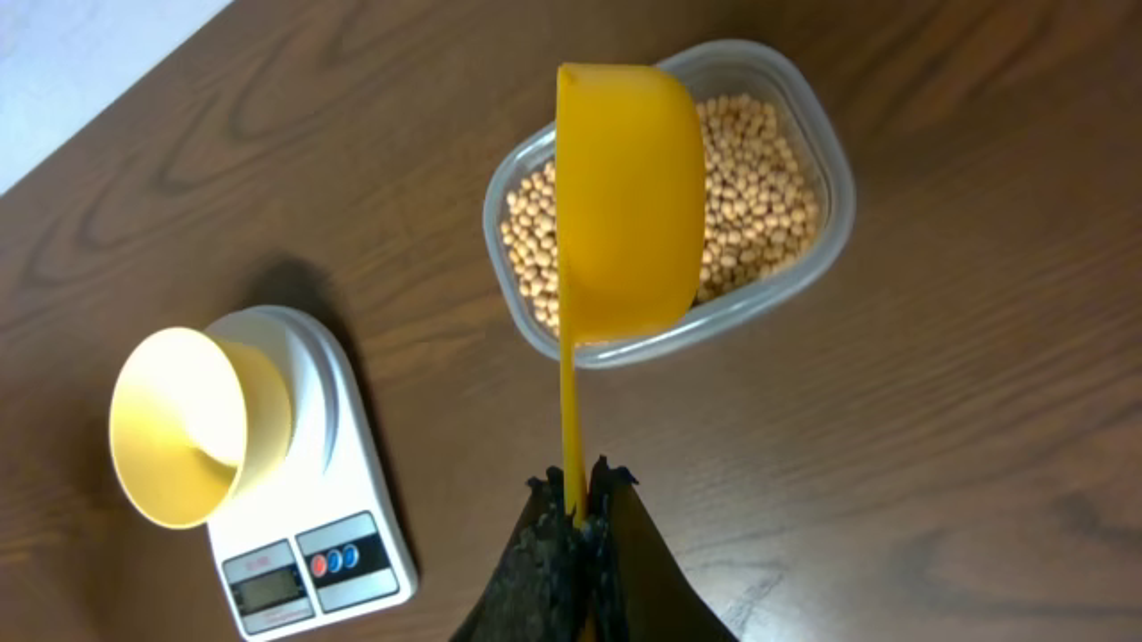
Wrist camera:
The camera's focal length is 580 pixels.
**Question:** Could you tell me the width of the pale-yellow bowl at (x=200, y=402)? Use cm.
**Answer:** 11.8cm

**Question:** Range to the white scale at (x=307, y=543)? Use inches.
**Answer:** 15.0in

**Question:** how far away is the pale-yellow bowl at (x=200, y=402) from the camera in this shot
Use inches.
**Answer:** 15.1in

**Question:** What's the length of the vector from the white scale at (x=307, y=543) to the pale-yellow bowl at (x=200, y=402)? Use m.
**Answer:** 0.118m

